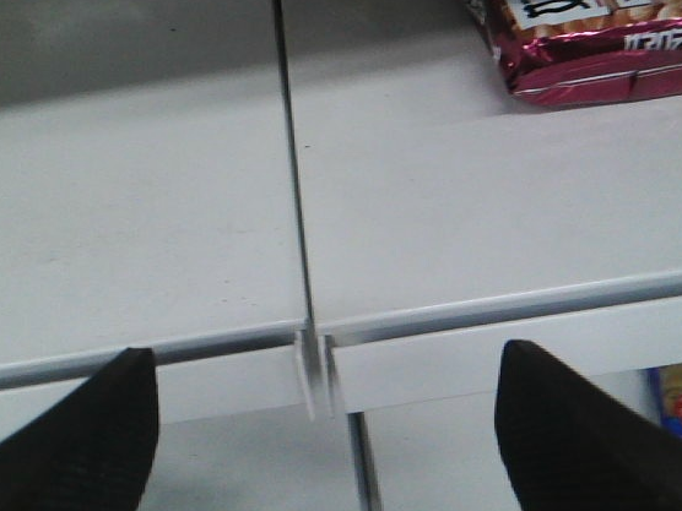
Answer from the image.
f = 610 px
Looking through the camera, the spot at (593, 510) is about 0.086 metres away.
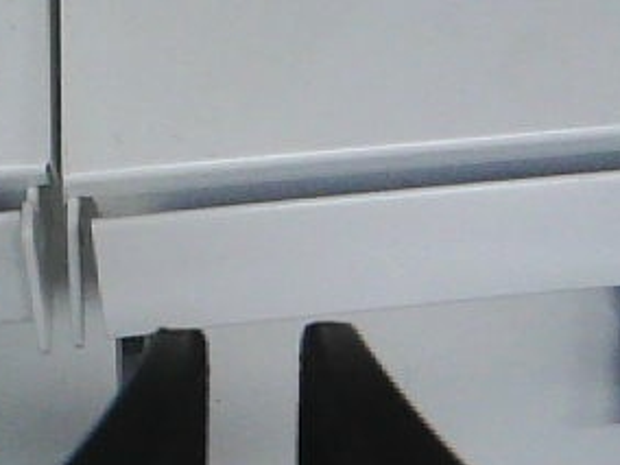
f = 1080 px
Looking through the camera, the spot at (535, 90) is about 0.220 metres away.
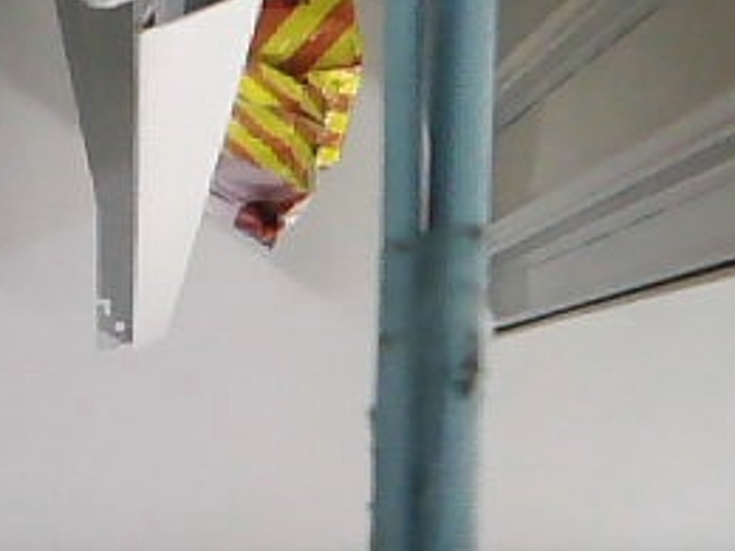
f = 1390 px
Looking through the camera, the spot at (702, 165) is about 0.725 metres away.
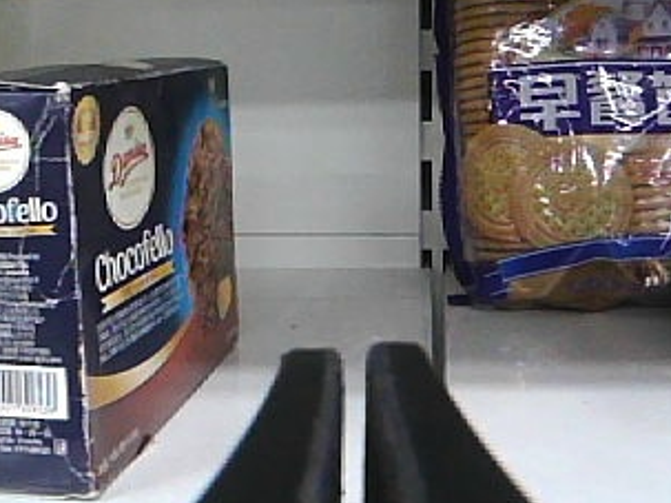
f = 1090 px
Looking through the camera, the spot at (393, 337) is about 0.475 metres away.
